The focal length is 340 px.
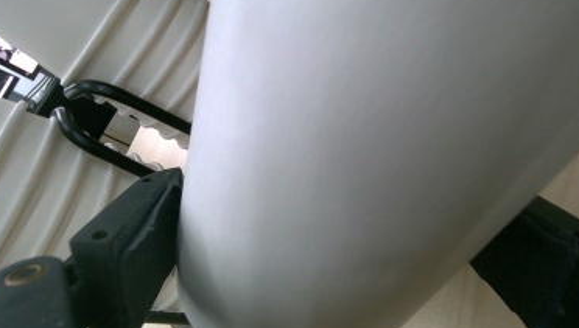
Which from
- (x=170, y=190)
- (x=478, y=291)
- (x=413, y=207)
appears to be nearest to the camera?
(x=413, y=207)

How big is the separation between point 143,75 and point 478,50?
0.162 metres

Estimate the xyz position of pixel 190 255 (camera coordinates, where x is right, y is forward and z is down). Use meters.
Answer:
(-0.021, 0.073, 0.020)

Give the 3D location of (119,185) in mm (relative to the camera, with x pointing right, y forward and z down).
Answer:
(-84, 164, 11)

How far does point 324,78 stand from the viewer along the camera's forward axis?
4.4cm

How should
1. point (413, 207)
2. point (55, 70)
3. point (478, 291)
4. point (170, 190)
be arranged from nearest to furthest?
point (413, 207) → point (170, 190) → point (478, 291) → point (55, 70)

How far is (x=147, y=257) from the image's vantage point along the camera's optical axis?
7.1 cm

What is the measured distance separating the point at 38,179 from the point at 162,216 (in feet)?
0.320

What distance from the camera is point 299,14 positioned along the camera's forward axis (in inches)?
1.64

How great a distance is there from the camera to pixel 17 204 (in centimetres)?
13.3

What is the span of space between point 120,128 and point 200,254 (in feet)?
5.346

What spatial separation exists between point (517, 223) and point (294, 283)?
49 mm

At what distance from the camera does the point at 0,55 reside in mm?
1463

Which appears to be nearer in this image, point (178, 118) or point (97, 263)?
point (97, 263)

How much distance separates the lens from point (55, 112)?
163 millimetres

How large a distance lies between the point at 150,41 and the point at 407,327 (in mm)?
173

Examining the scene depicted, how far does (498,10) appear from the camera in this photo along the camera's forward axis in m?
0.038

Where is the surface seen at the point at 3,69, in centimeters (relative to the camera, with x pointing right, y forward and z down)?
(-128.2, 148.6, -42.6)

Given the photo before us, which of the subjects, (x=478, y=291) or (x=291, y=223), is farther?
(x=478, y=291)

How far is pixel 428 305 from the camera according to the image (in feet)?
0.448

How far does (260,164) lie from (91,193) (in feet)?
0.442

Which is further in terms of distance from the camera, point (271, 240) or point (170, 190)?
point (170, 190)

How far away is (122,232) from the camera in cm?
6.5
